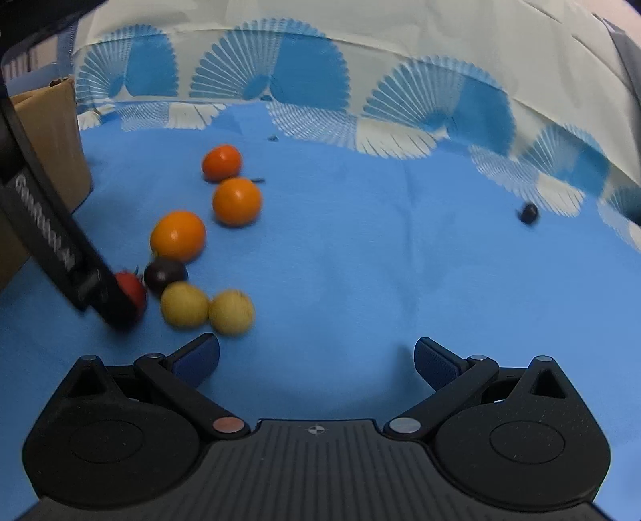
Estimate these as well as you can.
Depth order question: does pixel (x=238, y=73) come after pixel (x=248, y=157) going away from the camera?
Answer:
Yes
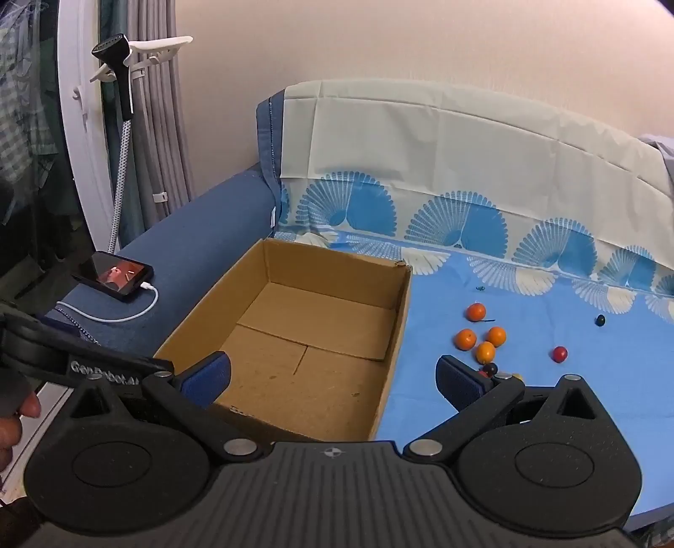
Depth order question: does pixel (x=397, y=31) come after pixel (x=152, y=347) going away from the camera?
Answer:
Yes
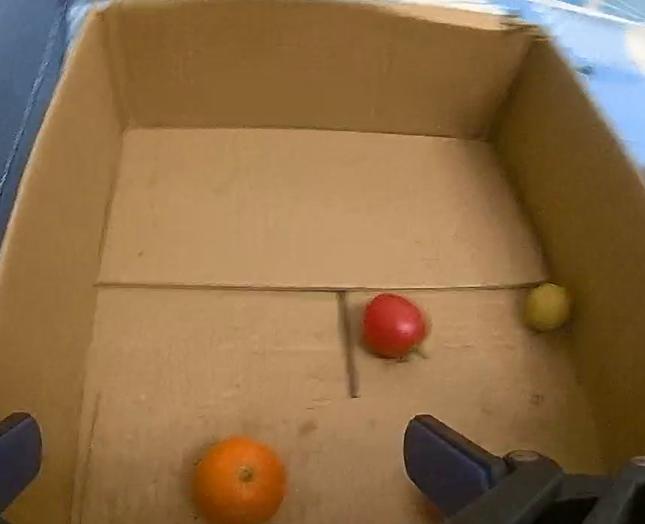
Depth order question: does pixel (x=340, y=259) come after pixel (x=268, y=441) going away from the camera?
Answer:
Yes
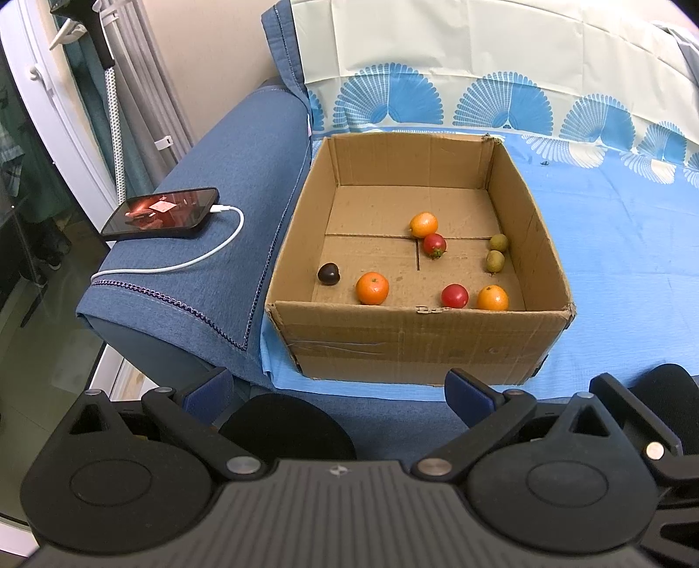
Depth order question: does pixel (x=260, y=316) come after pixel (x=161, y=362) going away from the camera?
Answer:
Yes
